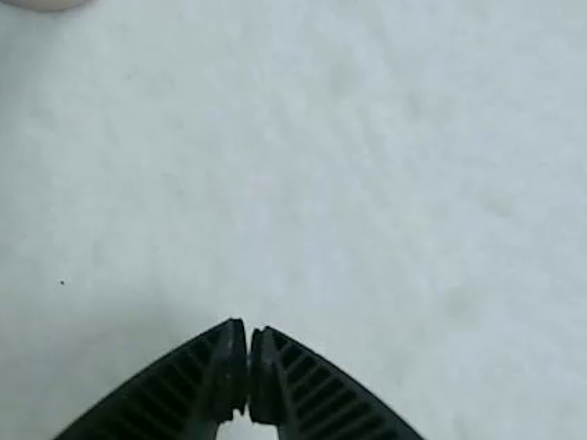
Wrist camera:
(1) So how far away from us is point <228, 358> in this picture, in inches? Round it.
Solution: 5 inches
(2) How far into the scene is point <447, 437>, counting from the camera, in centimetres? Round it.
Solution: 16 centimetres
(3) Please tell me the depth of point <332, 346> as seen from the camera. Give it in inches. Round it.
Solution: 6 inches
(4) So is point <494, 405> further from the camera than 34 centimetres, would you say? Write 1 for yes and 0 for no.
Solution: 0
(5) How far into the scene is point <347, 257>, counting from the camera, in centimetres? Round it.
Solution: 16 centimetres
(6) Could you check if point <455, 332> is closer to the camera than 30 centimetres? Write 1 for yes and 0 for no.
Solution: 1
